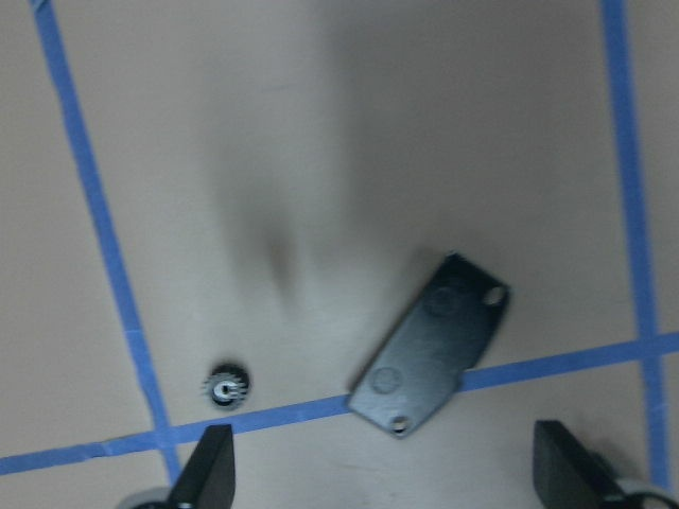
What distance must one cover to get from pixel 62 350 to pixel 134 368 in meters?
0.038

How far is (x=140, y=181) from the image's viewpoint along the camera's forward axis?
23.3cm

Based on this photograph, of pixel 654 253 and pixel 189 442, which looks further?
pixel 189 442

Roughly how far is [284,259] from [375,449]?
0.109 metres

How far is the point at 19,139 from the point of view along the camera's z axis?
230mm

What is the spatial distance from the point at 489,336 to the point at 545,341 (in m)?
0.030

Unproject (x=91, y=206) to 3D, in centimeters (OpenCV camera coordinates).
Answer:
(-12.0, -2.4, 23.6)

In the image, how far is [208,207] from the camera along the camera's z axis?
234 millimetres

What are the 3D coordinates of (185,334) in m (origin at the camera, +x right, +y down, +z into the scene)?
(-0.079, 0.039, 0.246)

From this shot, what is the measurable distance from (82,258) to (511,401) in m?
0.224

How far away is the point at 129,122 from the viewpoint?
0.748 ft

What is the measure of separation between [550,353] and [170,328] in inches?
7.42

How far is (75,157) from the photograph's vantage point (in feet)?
0.759

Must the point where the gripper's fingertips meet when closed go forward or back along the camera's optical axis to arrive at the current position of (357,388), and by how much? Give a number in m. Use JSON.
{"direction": "forward", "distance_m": 0.081}

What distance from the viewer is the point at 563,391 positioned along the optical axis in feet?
0.806

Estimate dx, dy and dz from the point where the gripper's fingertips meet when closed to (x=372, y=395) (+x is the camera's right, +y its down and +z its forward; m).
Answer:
(0.002, 0.010, 0.080)

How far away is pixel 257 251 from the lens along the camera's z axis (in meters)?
0.237

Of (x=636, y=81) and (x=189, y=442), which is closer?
(x=636, y=81)

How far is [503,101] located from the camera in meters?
0.222

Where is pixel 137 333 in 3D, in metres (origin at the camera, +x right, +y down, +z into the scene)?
(-0.103, 0.039, 0.247)

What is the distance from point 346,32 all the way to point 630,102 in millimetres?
131

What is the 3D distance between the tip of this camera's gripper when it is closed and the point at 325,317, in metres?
0.088

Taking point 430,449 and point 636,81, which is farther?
point 430,449

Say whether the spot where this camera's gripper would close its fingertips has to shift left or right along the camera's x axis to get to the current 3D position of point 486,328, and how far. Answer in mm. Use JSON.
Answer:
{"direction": "right", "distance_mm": 56}

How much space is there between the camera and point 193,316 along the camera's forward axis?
24.4 centimetres
